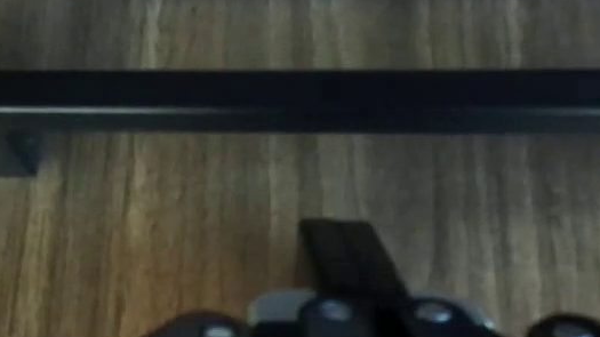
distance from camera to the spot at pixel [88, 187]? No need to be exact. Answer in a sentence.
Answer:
The camera is 0.19 metres from the spot at pixel [88, 187].
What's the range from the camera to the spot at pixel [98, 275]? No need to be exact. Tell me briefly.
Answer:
Roughly 0.18 metres.
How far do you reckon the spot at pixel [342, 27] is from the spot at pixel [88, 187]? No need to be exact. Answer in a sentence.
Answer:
I get 0.07 metres.
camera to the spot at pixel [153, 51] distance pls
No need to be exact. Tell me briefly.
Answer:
Roughly 0.20 metres.
